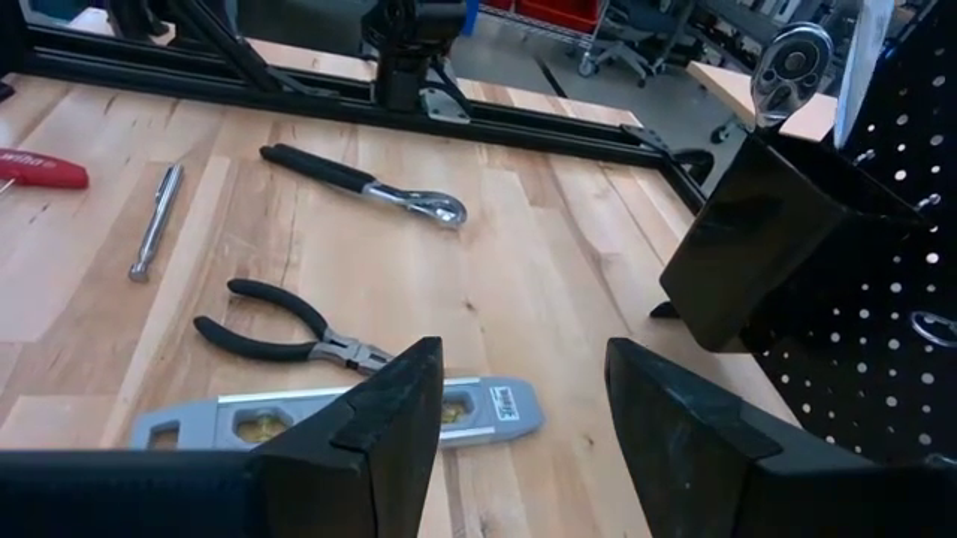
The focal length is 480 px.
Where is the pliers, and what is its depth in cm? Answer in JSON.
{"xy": [337, 348], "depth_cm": 31.2}
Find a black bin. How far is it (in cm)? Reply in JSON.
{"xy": [796, 221], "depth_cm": 27.4}
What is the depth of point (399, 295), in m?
0.371
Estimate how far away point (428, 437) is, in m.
0.087
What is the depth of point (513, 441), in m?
0.306
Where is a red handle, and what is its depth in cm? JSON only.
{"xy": [38, 171], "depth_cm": 35.1}
